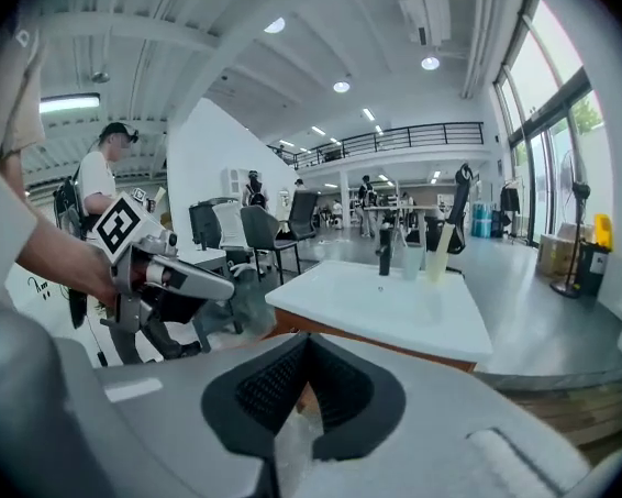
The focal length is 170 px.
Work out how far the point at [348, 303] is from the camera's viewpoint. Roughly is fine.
435 millimetres
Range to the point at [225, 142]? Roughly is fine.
3026 millimetres
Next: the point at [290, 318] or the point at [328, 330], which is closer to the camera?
The point at [328, 330]
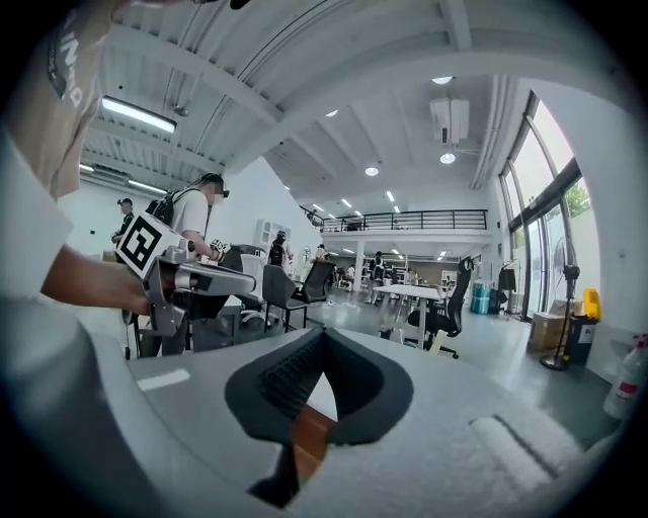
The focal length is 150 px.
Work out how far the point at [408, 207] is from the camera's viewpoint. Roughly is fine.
5966 millimetres
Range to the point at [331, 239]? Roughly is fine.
7242 millimetres
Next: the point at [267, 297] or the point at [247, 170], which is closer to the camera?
The point at [267, 297]
